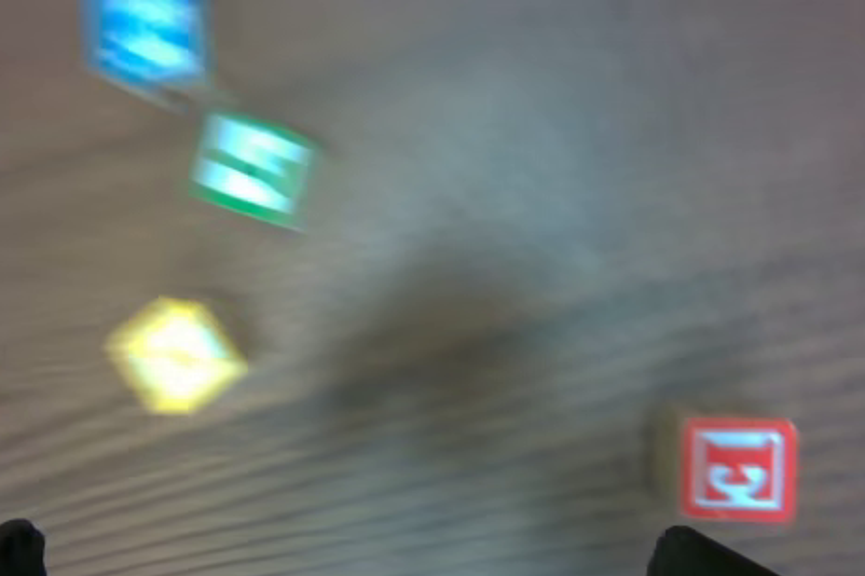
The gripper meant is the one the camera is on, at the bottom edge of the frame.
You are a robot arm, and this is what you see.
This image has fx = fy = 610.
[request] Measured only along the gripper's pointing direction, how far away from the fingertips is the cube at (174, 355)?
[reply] The cube at (174, 355) is 0.103 metres ahead.
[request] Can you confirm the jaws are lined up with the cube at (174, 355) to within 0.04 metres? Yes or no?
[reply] No
